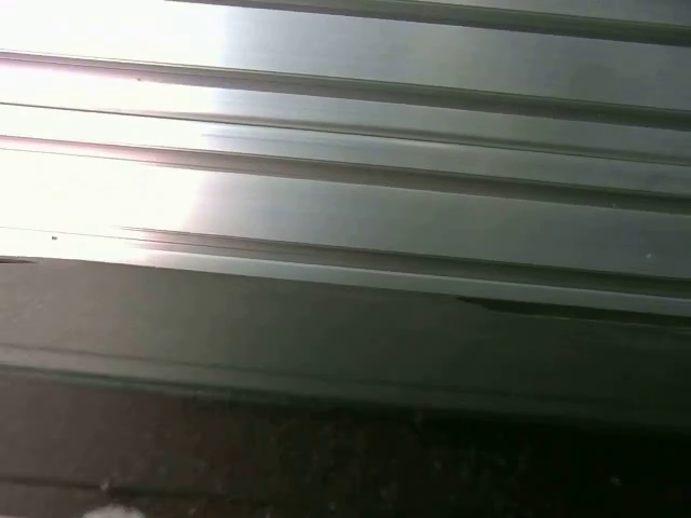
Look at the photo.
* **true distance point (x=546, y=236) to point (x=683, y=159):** 2.9 in
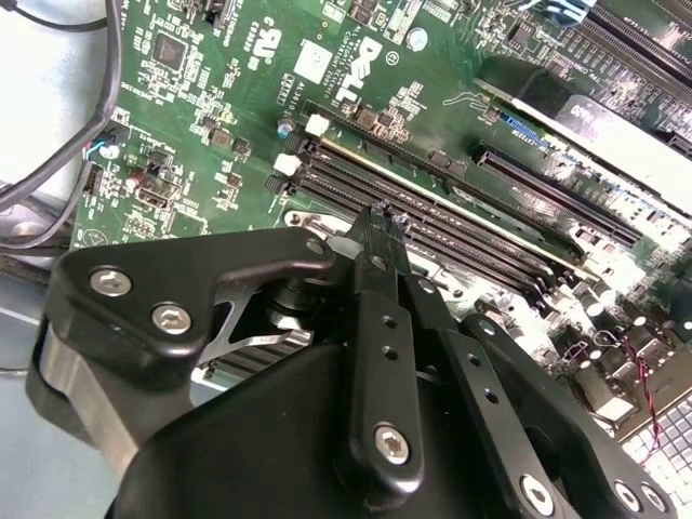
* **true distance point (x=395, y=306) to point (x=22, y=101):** 7.8 in
